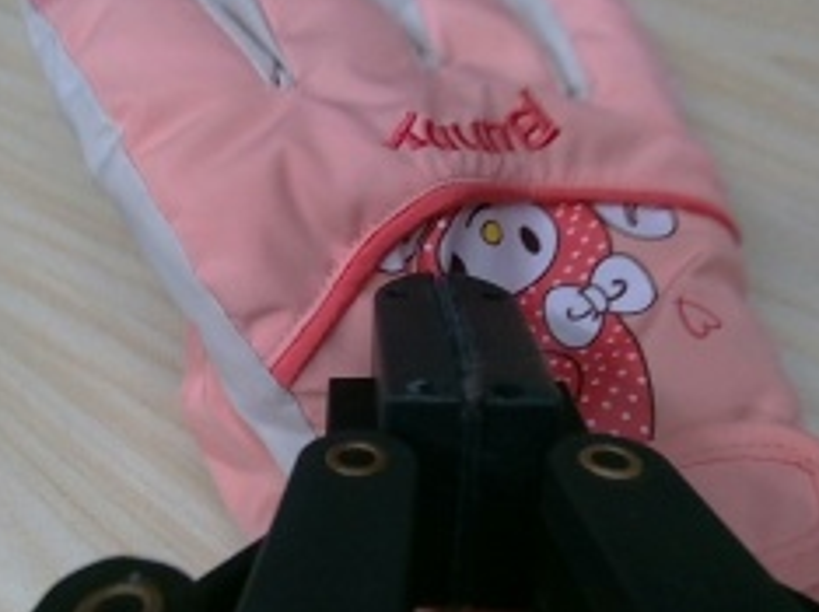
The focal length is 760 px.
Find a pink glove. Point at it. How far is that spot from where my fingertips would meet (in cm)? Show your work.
Where the fingertips would meet: pixel (423, 323), depth ≈ 11.2 cm
Pink glove: pixel (383, 117), depth ≈ 10.9 cm
Forward = object depth − fingertip depth = 10.9 − 11.2 = -0.3 cm
Right of the fingertips ≈ -0.6 cm
Down from the fingertips ≈ -3.0 cm
Distance = √(forward² + right² + down²) = √((-0.3)² + (-0.6)² + (-3.0)²) = 3.1 cm
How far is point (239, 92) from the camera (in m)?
0.108
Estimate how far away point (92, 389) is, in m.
0.153
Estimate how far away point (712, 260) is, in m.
0.112
